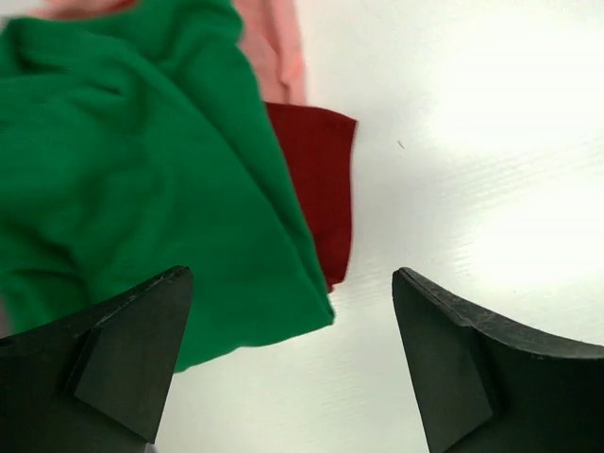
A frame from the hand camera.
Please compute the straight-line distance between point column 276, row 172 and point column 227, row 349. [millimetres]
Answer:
Approximately 116mm.
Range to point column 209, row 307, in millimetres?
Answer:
Approximately 220mm.
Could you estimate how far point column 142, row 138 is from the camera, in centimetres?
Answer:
Approximately 19.2cm.
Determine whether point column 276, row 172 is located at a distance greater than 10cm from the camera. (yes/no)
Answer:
Yes.
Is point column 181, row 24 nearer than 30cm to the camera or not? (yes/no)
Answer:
Yes.
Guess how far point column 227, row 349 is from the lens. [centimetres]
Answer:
Approximately 23.5cm.
